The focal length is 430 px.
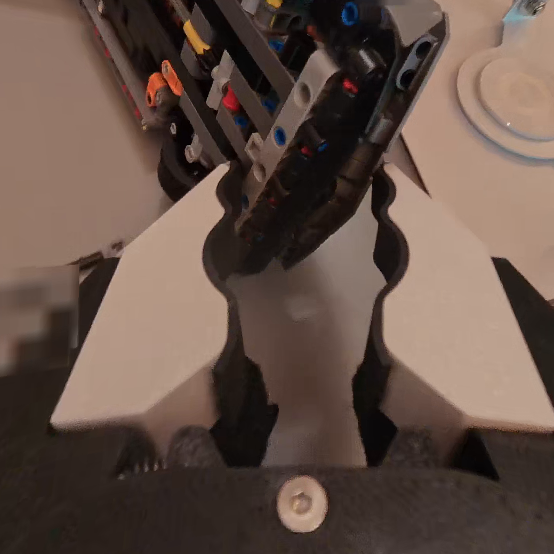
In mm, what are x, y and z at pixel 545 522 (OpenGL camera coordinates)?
(31, -27, -52)

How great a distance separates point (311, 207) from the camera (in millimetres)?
132

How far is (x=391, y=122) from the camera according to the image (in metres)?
0.106

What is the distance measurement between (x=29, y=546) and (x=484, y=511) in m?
0.050

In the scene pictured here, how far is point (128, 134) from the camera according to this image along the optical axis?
21.4cm

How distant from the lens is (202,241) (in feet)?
0.317

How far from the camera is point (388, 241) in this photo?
0.102m

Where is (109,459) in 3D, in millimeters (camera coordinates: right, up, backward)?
(-22, -23, -64)

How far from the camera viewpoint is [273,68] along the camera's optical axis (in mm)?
118

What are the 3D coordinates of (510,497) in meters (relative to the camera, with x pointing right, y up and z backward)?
(0.028, -0.025, -0.053)

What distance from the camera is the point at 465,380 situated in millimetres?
69

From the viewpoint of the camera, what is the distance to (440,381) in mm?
69

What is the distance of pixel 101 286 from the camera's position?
8.8cm
